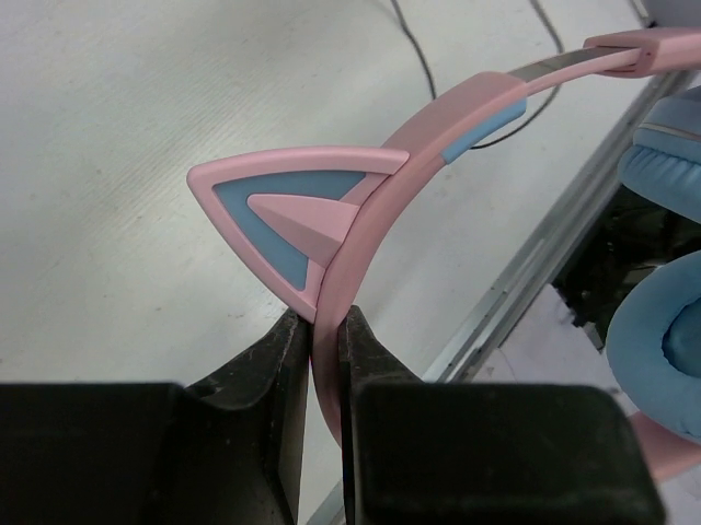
- Guess how far the point at (x=167, y=327) is from the lens.
- 30.0 cm
- Guess how far the point at (x=175, y=33) is from the lens.
- 30.1 cm
- Guess how far the point at (x=617, y=426) is from the lens.
- 3.3 cm
